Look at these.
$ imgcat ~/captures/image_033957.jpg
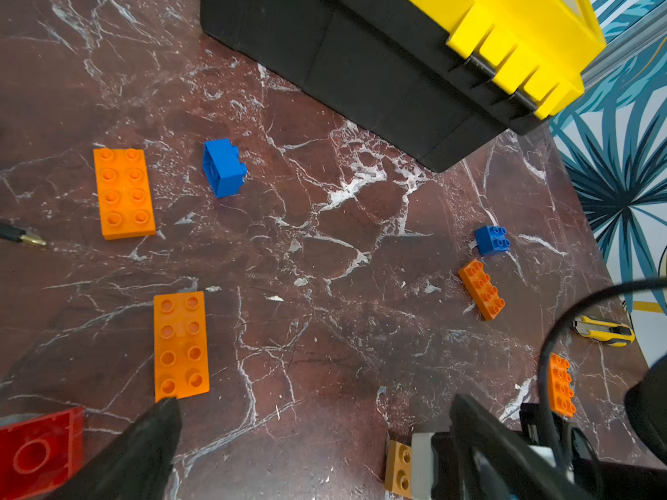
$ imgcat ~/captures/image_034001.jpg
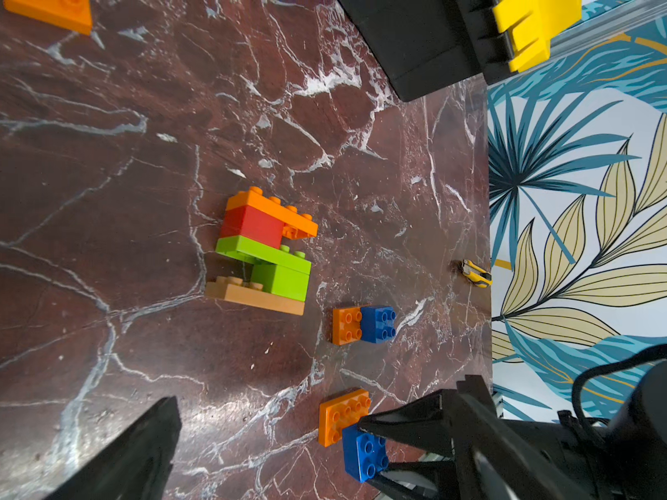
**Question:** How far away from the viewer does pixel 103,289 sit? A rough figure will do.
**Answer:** 14 centimeters

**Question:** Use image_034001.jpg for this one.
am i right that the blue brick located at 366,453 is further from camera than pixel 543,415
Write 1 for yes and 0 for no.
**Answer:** 0

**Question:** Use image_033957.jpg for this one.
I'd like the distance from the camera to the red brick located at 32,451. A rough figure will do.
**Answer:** 13 centimeters

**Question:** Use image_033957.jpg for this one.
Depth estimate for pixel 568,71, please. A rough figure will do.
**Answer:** 26 centimeters

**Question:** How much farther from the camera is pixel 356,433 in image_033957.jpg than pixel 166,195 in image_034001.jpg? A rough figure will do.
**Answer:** 6 centimeters

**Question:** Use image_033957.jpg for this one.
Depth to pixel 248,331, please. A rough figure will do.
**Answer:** 21 centimeters

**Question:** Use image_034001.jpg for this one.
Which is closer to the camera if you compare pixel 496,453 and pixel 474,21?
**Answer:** Pixel 496,453

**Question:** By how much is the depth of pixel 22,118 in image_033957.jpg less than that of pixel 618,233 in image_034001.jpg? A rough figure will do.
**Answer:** 40 centimeters

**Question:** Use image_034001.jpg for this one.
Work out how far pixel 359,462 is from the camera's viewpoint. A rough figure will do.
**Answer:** 22 centimeters

